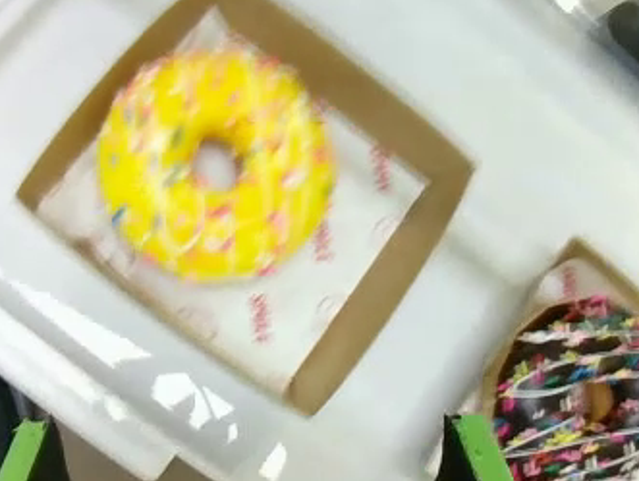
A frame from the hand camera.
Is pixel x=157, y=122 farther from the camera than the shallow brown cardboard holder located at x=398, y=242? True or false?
False

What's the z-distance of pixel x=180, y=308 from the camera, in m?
It's roughly 0.276 m from the lens.

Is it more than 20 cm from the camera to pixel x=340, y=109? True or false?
True

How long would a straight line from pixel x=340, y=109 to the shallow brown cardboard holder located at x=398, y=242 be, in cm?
That's roughly 6.4 cm.

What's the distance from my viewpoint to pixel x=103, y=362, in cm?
Looks like 26.5 cm.

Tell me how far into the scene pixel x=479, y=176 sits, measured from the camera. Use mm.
That's 327 mm.

